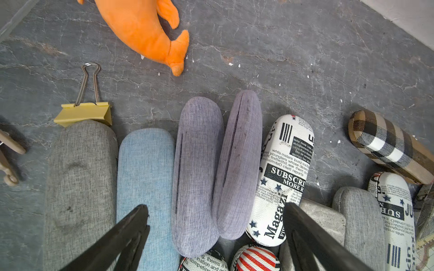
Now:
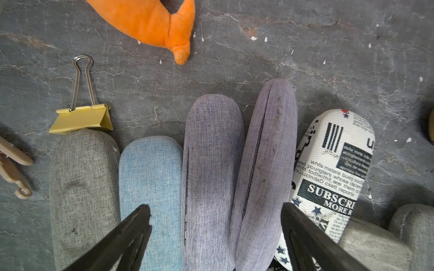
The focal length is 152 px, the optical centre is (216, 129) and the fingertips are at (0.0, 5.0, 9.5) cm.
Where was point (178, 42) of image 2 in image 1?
[175, 60]
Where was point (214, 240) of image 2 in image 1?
[201, 206]
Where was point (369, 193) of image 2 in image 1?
[317, 181]
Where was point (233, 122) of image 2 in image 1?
[216, 118]
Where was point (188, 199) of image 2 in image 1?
[181, 172]
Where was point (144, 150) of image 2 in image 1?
[143, 137]
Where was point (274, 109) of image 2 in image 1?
[245, 107]
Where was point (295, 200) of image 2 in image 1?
[262, 180]
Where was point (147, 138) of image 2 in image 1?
[146, 128]
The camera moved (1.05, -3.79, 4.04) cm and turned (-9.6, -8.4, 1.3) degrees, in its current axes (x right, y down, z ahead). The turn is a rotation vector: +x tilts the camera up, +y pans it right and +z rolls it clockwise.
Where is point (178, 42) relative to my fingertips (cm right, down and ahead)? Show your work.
Match in image 1: (175, 60)
Lens distortion: small
Corrected for the turn = (175, 60) rotated by (9.6, 8.4, -1.3) degrees = (194, 30)
Parallax in x = 194 - 178 = 16 px
Pixels from centre = 194 - 216 = -22 px
Depth = (focal length * move right - pixels from centre * move ahead) / parallax = (152 * 1.05 - (-22) * 4.04) / 16 = (159.6 - (-88.88)) / 16 = 248.48 / 16 = 15.5 cm
Right of the camera: about -3.9 cm
Down from the camera: about -8.3 cm
Offset = (right, down, depth) - fingertips = (-3.9, -8.3, 15.5) - (0.0, 5.0, 9.5) = (-3.9, -13.3, 6.0) cm
Would the fingertips close on that exact spot? no
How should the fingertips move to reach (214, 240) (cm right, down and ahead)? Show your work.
Match in image 1: (201, 206)
Lens distortion: small
Corrected for the turn = (201, 206) rotated by (9.6, 8.4, -1.3) degrees = (225, 176)
Parallax in y = 176 - 240 = -64 px
Pixels from centre = 176 - 129 = 47 px
Depth = (focal length * move down - pixels from centre * move ahead) / parallax = (152 * (-3.79) - 47 * 4.04) / (-64) = (-576.08 - 189.88) / (-64) = -765.96 / (-64) = 12.0 cm
Right of the camera: about -0.1 cm
Down from the camera: about 8.2 cm
Offset = (right, down, depth) - fingertips = (-0.1, 8.2, 12.0) - (0.0, 5.0, 9.5) = (-0.1, 3.2, 2.5) cm
Would the fingertips close on that exact spot? no
